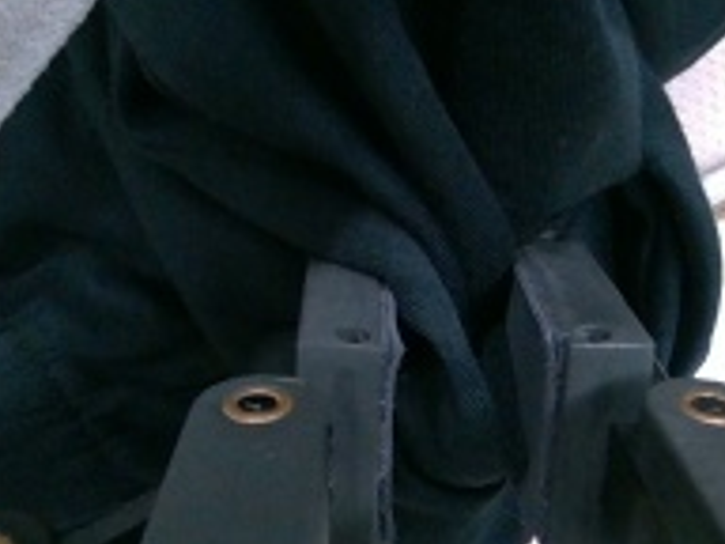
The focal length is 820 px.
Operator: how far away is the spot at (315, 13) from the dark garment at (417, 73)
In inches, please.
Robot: Roughly 0.5 inches
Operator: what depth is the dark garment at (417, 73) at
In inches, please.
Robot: Roughly 3.4 inches
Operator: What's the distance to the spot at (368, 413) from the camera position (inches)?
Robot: Roughly 3.2 inches
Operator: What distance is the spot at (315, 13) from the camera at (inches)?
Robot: Roughly 3.4 inches
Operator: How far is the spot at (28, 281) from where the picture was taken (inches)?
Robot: Roughly 4.8 inches
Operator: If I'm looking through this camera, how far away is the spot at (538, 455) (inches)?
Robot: Roughly 3.3 inches
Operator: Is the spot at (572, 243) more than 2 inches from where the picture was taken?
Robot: Yes
